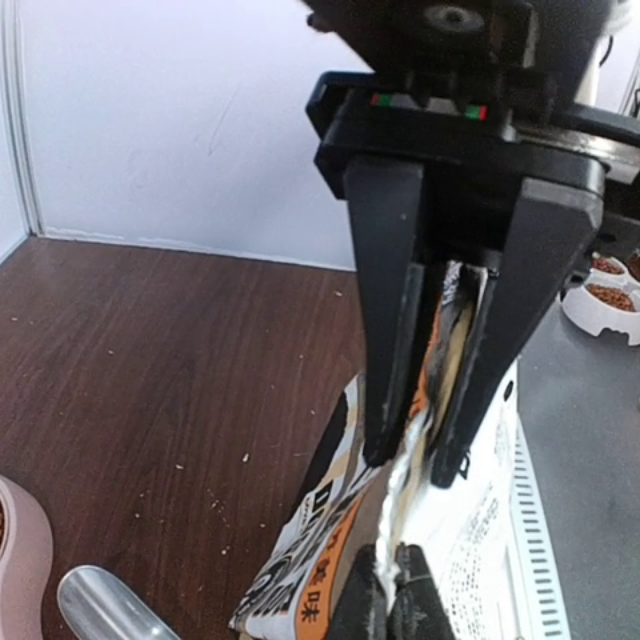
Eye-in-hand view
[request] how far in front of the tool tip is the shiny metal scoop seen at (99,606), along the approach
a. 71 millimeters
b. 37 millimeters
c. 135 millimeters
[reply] a
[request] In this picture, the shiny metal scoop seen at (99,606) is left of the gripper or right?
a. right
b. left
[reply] b
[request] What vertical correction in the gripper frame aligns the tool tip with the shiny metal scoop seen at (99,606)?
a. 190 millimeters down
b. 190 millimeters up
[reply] a
